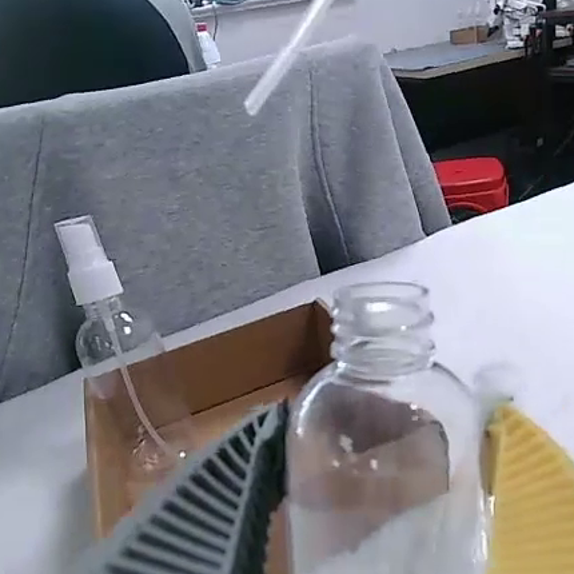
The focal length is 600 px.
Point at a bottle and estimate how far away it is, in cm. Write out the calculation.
Position in the image: (385, 497)
Edges: (286, 457), (479, 451)
Size in pixels = √((479 - 286)² + (457 - 451)²) = 193 px
True size ≈ 3.9 cm
Distance from the camera = focal length × true size / size in pixels = 600 × 3.9 / 193 = 12.1 cm
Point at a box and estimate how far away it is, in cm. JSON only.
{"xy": [243, 369], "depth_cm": 44.0}
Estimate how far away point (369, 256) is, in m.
0.663
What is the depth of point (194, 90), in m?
0.506
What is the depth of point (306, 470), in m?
0.119
